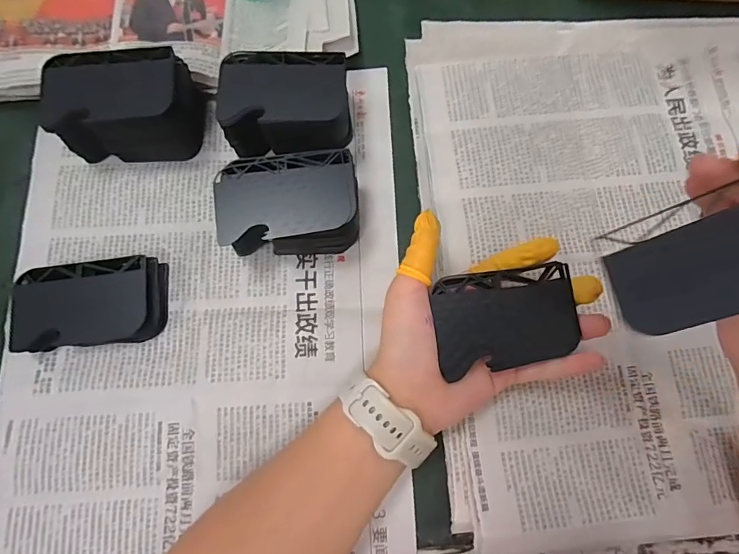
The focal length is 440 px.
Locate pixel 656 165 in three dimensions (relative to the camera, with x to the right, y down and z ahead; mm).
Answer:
(220, -85, 321)

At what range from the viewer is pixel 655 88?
1.109ft

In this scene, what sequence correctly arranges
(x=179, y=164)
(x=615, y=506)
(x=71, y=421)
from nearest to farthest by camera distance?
(x=615, y=506), (x=71, y=421), (x=179, y=164)

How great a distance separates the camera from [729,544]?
26.4 centimetres

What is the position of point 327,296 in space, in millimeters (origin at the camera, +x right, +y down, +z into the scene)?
(-29, 14, 313)

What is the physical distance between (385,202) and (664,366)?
0.745 ft

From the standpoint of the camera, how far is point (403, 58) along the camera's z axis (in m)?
0.355

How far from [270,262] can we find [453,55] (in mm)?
220

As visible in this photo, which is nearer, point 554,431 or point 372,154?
point 554,431

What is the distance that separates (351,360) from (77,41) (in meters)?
0.314

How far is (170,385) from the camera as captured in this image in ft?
0.975

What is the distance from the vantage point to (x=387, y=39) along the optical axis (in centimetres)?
36.0

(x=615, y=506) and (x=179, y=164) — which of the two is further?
(x=179, y=164)

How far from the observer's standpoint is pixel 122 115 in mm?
291

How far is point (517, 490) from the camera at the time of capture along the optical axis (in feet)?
0.880

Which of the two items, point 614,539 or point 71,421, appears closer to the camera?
point 614,539

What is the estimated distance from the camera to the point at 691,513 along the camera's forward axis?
0.857 ft

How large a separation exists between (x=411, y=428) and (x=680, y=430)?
18.7cm

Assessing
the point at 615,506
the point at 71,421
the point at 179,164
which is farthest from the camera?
the point at 179,164

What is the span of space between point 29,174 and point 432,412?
0.338 meters

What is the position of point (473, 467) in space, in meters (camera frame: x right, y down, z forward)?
(0.067, 0.121, 0.275)

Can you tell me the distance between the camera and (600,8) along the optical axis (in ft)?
1.162

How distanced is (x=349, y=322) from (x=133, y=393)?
0.484 ft
